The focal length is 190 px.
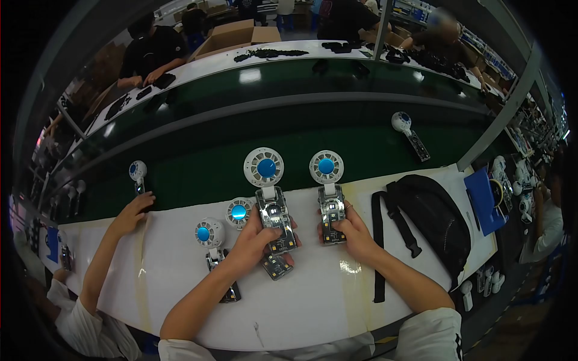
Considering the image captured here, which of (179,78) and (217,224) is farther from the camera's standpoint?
(179,78)

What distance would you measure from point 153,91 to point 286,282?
3.659 feet

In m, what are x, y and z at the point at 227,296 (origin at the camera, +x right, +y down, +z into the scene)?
(-0.122, 0.204, 0.285)

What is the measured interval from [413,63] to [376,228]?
1.139 metres

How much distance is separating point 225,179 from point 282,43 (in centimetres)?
86.7

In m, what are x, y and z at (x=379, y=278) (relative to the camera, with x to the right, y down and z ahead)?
(0.175, 0.185, 0.312)

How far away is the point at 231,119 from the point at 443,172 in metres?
0.746

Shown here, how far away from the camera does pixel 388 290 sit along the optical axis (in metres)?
0.299

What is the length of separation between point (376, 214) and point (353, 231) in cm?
12.3

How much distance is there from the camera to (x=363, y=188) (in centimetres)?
39.9

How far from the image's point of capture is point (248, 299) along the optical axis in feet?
0.987

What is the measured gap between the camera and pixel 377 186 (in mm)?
392

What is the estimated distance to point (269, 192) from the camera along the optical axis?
0.959ft

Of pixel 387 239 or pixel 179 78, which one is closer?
pixel 387 239

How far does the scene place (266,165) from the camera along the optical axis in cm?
26.7

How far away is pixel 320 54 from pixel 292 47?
17.9 centimetres

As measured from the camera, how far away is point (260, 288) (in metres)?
0.312

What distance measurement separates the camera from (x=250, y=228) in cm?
26.5

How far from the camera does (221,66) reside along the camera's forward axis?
73.6 cm

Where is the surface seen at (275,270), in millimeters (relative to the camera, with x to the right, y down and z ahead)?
(-31, 148, 307)
